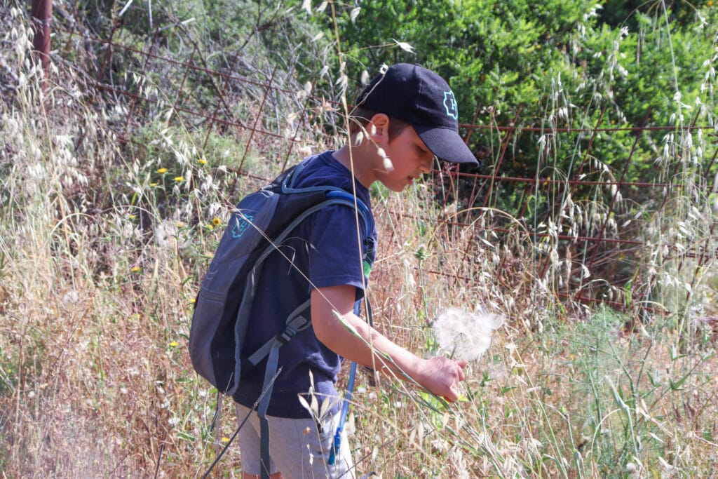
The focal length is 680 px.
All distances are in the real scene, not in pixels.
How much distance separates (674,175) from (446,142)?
0.80m

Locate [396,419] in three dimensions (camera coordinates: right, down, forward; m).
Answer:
(0.11, 0.53, 1.99)

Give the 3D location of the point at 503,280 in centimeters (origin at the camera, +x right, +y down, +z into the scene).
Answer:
(68, 19, 321)

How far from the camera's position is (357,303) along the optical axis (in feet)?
5.49

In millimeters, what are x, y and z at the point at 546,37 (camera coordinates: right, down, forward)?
(1605, -1728, 5840)

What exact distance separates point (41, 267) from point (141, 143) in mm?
1787

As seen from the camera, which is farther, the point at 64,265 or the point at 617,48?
the point at 64,265

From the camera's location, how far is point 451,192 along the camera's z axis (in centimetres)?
520

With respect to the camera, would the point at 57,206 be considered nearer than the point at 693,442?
No

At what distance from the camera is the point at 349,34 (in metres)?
5.78

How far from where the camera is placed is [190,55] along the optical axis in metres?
5.68

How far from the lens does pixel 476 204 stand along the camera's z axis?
5.48 metres

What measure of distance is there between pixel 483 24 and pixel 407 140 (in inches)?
158

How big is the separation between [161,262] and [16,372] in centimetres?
82

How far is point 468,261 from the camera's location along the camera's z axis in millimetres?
3254

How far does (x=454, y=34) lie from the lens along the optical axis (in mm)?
5363

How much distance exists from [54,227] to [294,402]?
6.18 feet

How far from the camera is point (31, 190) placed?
121 inches

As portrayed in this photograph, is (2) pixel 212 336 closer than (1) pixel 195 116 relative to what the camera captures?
Yes

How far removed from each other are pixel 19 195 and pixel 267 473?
227cm

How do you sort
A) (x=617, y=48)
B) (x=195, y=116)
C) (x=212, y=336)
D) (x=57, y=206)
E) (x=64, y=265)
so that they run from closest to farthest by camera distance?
(x=212, y=336)
(x=617, y=48)
(x=64, y=265)
(x=57, y=206)
(x=195, y=116)

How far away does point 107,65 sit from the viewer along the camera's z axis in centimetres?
545

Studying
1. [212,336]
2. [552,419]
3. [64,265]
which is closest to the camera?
[212,336]
